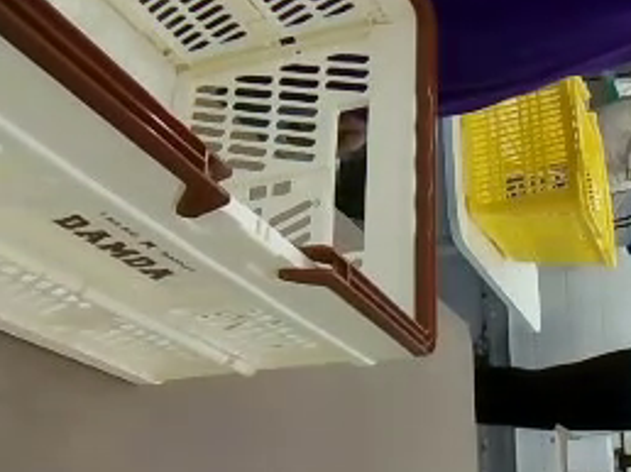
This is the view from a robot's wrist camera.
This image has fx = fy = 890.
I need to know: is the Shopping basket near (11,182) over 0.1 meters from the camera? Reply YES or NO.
YES

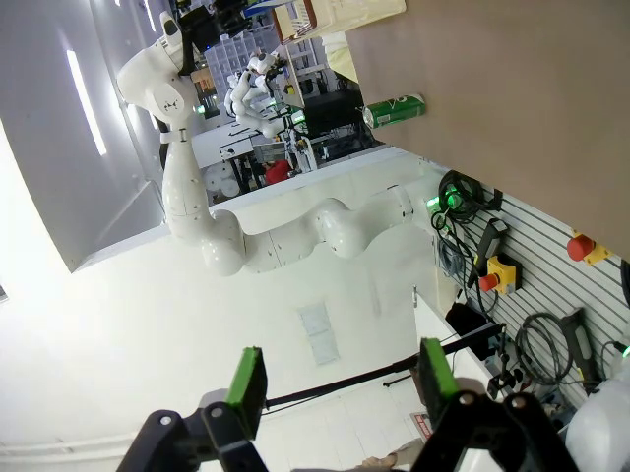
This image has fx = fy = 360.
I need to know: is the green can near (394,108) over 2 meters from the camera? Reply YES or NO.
NO

